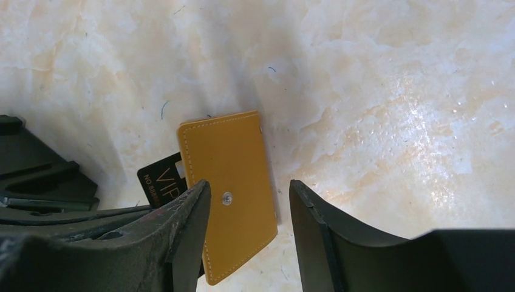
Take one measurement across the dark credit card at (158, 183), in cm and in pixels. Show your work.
Actual size ≈ 2.0 cm
Edge pixels: (144, 190), (179, 175)
Apparent size = sqrt((179 - 144)^2 + (190 - 175)^2) = 38 px
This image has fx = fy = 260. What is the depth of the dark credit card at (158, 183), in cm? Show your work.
Distance from the camera = focal length * actual size / apparent size = 260 * 2.0 / 38 = 13.7 cm
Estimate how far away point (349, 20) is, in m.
0.184
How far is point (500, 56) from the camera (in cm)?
16.3
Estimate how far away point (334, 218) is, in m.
0.090
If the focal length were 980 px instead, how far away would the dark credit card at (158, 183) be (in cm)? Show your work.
Distance from the camera = focal length * actual size / apparent size = 980 * 2.0 / 38 = 51.6 cm
